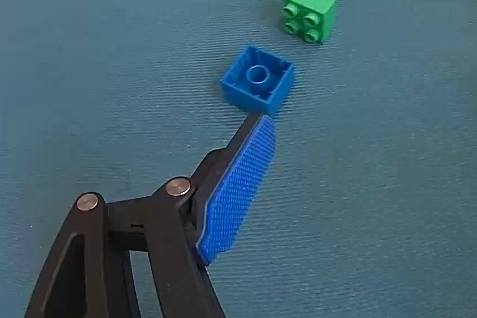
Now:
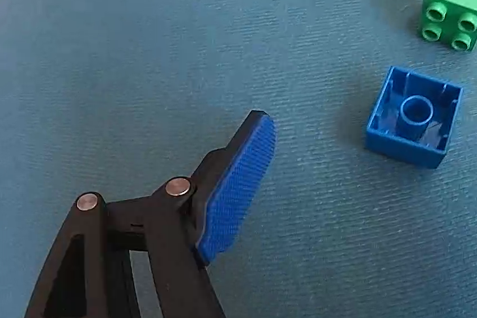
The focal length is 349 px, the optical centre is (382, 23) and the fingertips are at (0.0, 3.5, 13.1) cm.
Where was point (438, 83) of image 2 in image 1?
[277, 58]
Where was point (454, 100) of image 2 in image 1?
[284, 71]
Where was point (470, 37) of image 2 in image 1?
[317, 31]
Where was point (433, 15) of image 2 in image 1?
[288, 13]
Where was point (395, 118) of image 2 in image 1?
[243, 77]
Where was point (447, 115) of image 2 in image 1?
[276, 79]
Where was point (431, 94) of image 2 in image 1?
[271, 65]
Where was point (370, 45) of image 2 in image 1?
[249, 32]
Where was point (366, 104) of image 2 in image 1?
[228, 68]
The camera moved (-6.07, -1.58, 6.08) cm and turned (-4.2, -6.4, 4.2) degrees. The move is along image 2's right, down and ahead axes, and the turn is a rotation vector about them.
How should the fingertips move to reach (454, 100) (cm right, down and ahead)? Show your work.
Same point in image 1: (284, 71)
Lens distortion: small
With the camera's turn undone = (284, 71) rotated by (4.2, 6.4, -4.2) degrees = (328, 50)
Parallax in x = 328 - 454 = -126 px
Pixels from centre = 328 - 382 = -54 px
Depth = (focal length * move right - pixels from centre * move ahead) / parallax = (349 * (-6.07) - (-54) * 6.08) / (-126) = (-2118.43 - (-328.32)) / (-126) = -1790.11 / (-126) = 14.2 cm
Right of the camera = (x - centre x) * depth / focal length = (454 - 382) * 14.2 / 349 = 2.9 cm
Down from the camera = (y - centre y) * depth / focal length = (100 - 23) * 14.2 / 349 = 3.1 cm
From the fingertips = (right, down, depth) - fingertips = (2.9, 3.1, 14.2) - (0.0, 3.5, 13.1) = (2.9, -0.4, 1.1) cm
Would closing now pinch that exact spot? maybe
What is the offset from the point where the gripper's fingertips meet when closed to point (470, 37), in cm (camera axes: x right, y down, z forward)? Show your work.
Same point in image 1: (317, 31)
Lens distortion: small
With the camera's turn undone = (317, 31) rotated by (4.2, 6.4, -4.2) degrees = (356, 9)
Parallax in x = 356 - 470 = -114 px
Pixels from centre = 356 - 382 = -26 px
Depth = (focal length * move right - pixels from centre * move ahead) / parallax = (349 * (-6.07) - (-26) * 6.08) / (-114) = (-2118.43 - (-158.08)) / (-114) = -1960.35 / (-114) = 17.2 cm
Right of the camera = (x - centre x) * depth / focal length = (470 - 382) * 17.2 / 349 = 4.3 cm
Down from the camera = (y - centre y) * depth / focal length = (37 - 23) * 17.2 / 349 = 0.7 cm
From the fingertips = (right, down, depth) - fingertips = (4.3, 0.7, 17.2) - (0.0, 3.5, 13.1) = (4.3, -2.8, 4.1) cm
Would closing now pinch that exact spot? no
